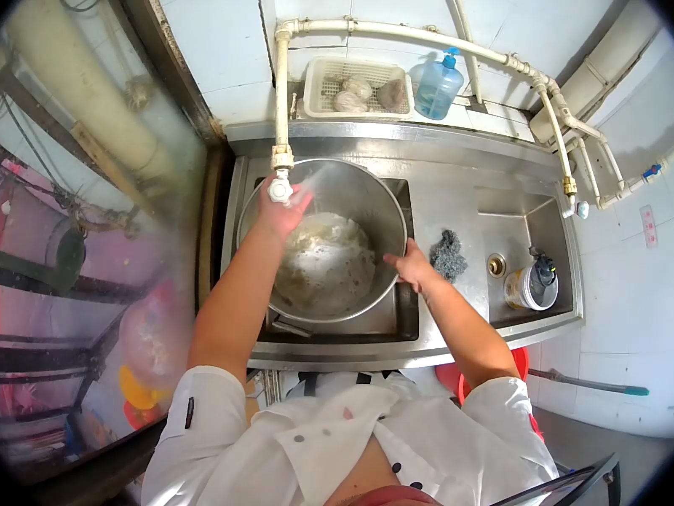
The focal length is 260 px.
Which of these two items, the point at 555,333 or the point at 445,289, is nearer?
the point at 445,289

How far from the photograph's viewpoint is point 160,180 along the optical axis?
549 millimetres

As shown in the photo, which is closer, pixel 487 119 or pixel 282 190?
pixel 282 190

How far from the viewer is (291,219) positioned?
1.613 feet

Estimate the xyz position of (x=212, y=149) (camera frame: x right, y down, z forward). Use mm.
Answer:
(-407, -333, 724)

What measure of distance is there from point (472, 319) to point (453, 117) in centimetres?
70.5

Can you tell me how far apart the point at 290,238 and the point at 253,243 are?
0.533m

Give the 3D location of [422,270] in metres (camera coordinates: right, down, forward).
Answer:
(0.171, 0.037, 0.499)

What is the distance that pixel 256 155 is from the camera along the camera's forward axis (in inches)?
31.16

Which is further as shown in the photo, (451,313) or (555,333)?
(555,333)

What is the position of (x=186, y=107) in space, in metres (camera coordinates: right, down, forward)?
(-0.400, -0.382, 0.519)

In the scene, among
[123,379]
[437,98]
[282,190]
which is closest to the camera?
[282,190]

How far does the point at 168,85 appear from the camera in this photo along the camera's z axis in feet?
1.392

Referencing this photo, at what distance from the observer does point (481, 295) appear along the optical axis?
734mm

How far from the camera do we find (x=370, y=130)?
0.705 meters

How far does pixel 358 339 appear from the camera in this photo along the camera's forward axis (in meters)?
0.792

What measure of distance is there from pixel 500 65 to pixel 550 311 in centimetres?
113.1

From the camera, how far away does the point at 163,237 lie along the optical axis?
67.7 cm

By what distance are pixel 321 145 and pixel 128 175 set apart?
57.3 centimetres

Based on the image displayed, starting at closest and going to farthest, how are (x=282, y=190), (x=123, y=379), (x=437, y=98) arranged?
(x=282, y=190) → (x=437, y=98) → (x=123, y=379)

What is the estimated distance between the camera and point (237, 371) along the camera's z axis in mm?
336

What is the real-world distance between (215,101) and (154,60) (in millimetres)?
240

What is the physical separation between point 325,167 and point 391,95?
33.4cm
